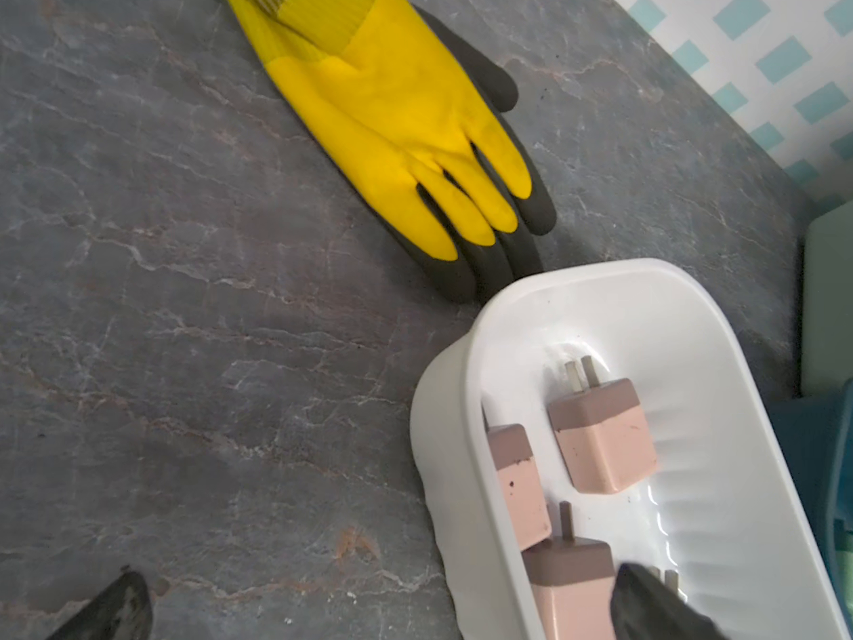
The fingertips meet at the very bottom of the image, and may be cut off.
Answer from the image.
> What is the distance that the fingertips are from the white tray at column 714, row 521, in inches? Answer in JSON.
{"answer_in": 8.9}
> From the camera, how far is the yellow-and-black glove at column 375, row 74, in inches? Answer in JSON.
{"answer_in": 8.7}
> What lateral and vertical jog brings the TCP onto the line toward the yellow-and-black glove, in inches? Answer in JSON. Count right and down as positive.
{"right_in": 0.1, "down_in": -4.0}
